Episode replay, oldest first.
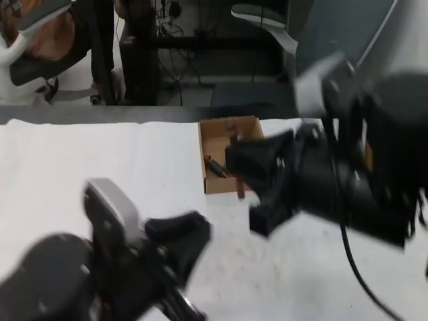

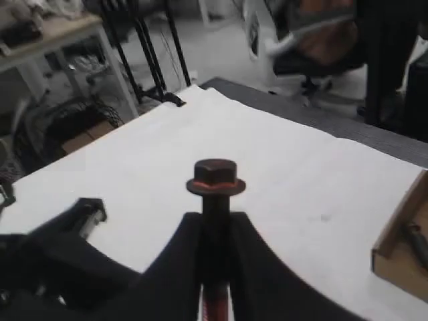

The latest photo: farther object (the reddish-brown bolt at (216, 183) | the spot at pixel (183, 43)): spot at pixel (183, 43)
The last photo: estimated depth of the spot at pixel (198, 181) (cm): 10.7
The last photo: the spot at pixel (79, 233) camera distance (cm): 20.2
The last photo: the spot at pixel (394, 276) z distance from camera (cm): 34.4
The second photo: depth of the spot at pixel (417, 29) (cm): 121.3
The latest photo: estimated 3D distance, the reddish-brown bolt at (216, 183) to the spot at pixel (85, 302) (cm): 12.2
